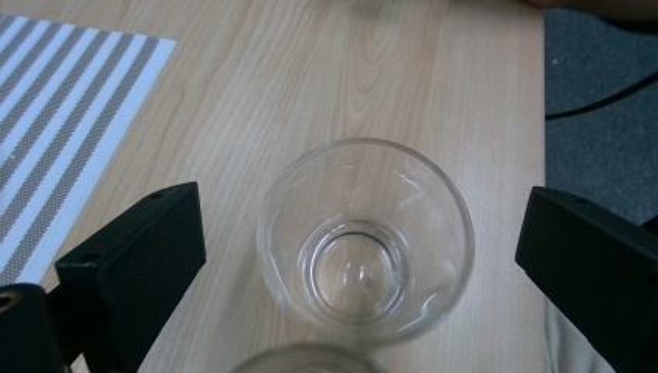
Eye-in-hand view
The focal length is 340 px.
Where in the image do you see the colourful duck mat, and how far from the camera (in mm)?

This photo doesn't show any colourful duck mat.

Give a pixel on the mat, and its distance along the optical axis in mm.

(53, 117), 246 millimetres

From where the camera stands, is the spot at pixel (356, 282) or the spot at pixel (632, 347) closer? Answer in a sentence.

The spot at pixel (632, 347) is nearer the lens.

